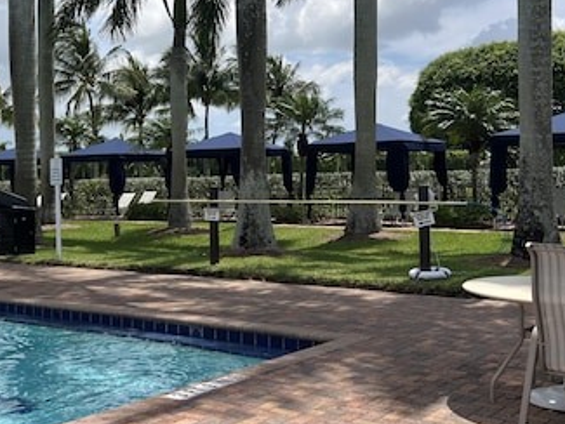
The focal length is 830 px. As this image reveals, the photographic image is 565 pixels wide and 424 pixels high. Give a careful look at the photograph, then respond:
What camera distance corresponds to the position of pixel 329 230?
748 inches

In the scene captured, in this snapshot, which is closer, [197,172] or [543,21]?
[543,21]

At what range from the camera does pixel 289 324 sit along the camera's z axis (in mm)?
7965

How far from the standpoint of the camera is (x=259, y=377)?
5.94 m

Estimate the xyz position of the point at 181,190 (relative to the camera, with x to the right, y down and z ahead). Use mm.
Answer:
(-2417, -521, 19726)

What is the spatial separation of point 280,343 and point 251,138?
6907 millimetres

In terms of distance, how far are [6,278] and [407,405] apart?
817cm

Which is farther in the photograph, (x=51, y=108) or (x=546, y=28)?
(x=51, y=108)

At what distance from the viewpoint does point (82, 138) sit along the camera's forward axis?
4674 centimetres

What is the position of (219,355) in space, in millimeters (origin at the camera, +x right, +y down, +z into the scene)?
(-585, 1319, 7734)

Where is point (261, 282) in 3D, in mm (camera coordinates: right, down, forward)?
(-290, 937, 11219)

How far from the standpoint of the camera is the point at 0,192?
14741 millimetres

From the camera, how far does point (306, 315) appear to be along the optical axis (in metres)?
8.49

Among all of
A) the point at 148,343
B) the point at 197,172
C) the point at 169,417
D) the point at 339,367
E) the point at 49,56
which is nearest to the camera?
the point at 169,417

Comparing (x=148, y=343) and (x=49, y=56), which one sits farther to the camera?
(x=49, y=56)

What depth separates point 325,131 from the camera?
37.3m

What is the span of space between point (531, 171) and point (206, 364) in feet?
20.4

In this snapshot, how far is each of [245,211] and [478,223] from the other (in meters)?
7.49

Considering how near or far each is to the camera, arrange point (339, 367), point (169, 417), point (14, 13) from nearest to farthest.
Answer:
1. point (169, 417)
2. point (339, 367)
3. point (14, 13)

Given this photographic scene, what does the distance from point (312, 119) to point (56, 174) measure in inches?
787

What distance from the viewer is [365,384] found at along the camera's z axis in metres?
5.73

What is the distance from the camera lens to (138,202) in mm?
22749

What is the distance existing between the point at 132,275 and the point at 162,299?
2.51m
